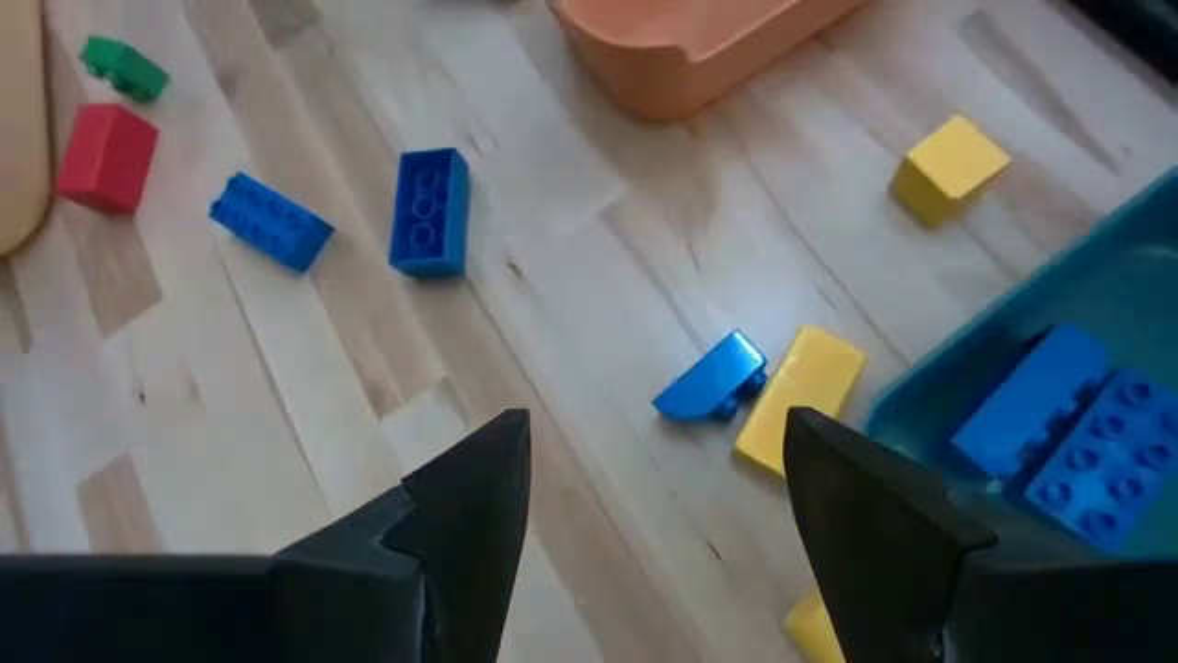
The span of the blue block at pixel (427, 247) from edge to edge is 3.7 centimeters.
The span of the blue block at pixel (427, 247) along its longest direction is 6.9 centimeters.
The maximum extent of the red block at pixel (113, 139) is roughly 6.6 centimeters.
